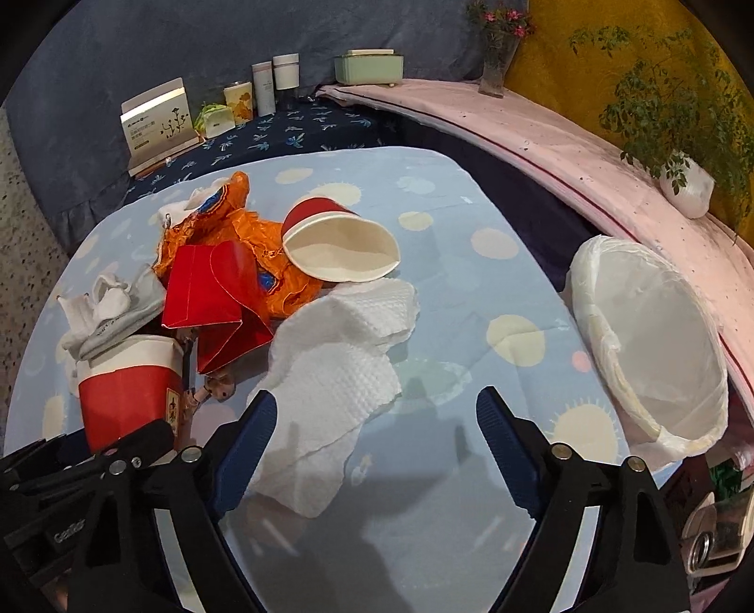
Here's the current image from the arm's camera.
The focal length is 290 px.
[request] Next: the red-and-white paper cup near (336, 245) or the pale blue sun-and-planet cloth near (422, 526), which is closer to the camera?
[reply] pale blue sun-and-planet cloth
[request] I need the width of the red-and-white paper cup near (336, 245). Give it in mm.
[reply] 48
